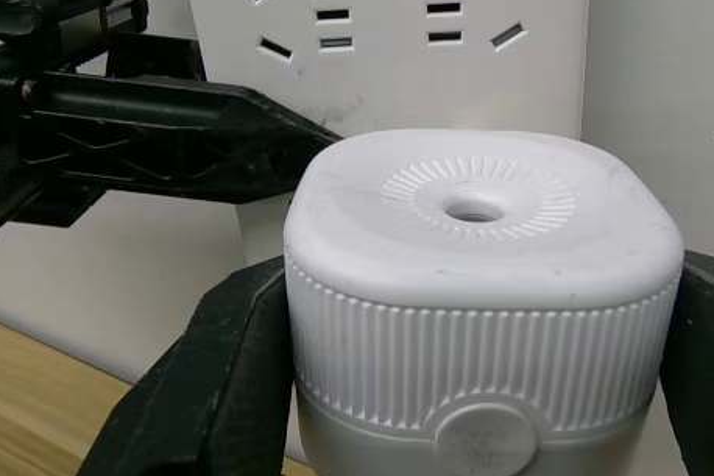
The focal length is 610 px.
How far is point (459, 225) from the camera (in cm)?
8.6
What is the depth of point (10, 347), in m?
0.450
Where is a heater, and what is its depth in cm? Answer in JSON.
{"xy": [484, 316], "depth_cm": 7.1}
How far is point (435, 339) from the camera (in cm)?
7.2
